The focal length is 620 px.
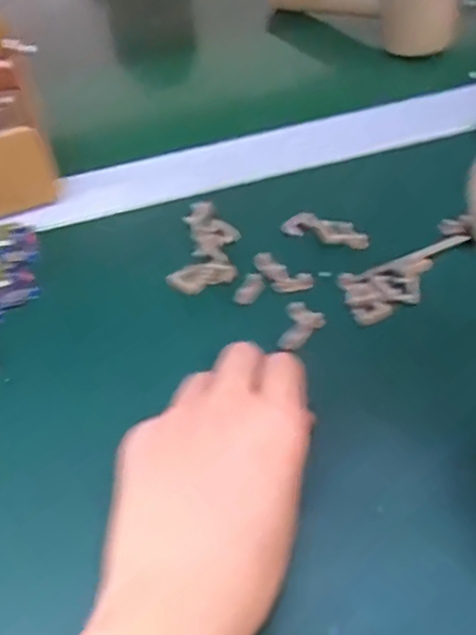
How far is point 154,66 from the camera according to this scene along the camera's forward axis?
1.28 m

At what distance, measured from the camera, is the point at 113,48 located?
1.27m

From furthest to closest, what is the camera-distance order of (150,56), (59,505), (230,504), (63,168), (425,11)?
(63,168)
(150,56)
(425,11)
(59,505)
(230,504)

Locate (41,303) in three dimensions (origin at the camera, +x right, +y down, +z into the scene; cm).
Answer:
(-11.5, -0.8, 36.2)

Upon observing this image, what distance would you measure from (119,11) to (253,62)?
0.28 metres

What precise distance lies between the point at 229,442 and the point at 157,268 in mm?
160

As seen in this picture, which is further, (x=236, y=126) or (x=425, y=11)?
(x=236, y=126)

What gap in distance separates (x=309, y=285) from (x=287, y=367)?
0.09 metres

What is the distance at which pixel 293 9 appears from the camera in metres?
0.53

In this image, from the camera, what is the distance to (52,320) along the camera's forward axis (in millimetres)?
363

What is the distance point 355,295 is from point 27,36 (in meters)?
1.16

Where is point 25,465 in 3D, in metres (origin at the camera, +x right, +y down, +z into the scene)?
(-0.122, 0.085, 0.356)

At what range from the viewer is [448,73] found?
0.48 meters

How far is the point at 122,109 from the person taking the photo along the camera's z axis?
1.38 metres

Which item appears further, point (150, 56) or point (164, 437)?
point (150, 56)

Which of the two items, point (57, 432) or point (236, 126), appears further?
point (236, 126)

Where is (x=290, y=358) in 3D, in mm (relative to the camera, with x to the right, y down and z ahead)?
(24, 19, 279)

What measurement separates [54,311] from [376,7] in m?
0.34

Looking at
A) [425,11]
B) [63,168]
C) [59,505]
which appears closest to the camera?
[59,505]

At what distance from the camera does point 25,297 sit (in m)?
0.36

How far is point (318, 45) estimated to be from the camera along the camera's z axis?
0.55m

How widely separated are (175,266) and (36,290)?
0.08m

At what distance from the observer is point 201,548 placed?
0.726ft
